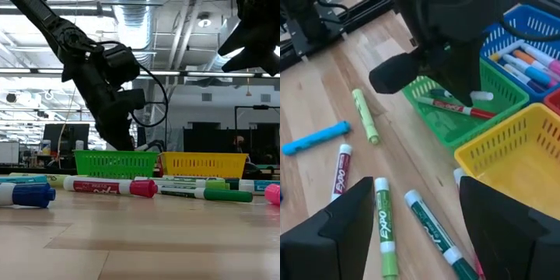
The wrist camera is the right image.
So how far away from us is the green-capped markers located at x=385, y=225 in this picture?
It's 0.294 m away.
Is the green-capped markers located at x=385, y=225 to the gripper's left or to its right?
Hmm, left.
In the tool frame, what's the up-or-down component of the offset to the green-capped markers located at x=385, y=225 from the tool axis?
0.139 m down relative to the gripper axis.
